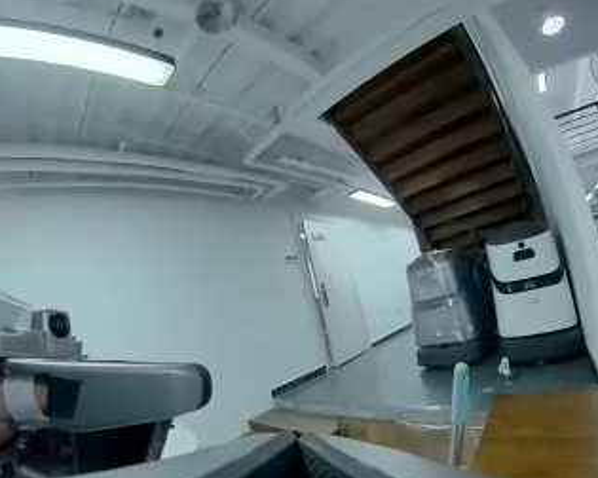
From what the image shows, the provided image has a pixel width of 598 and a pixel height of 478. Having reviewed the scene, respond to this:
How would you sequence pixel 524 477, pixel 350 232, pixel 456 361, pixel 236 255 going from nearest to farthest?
pixel 524 477, pixel 456 361, pixel 236 255, pixel 350 232

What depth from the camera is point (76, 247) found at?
6.544 feet

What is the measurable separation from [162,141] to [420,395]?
3.046 metres

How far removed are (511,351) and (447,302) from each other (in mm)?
707

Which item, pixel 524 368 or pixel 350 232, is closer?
pixel 524 368

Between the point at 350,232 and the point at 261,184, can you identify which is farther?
the point at 350,232

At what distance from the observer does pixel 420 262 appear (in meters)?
2.568

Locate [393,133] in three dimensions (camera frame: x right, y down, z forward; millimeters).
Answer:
(861, -986, 2563)

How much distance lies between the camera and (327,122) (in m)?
2.468

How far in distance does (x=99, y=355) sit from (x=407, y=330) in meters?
4.459

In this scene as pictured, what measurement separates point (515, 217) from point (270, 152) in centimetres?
268.1

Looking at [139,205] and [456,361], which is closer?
[456,361]

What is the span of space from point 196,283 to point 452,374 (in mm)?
2449

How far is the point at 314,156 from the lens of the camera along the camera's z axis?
3.279m

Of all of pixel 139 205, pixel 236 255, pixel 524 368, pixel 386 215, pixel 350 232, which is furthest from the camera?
pixel 386 215

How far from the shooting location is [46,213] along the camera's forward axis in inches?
75.11

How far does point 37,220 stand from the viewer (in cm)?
184.0

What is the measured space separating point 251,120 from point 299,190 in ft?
5.878

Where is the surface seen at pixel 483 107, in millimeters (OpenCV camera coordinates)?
(1475, -1124, 2066)

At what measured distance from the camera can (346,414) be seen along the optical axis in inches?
73.22

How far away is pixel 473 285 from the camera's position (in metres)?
2.328

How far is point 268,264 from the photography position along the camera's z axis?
3.300 metres

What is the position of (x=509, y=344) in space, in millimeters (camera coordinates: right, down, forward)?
(1638, 756, 1809)
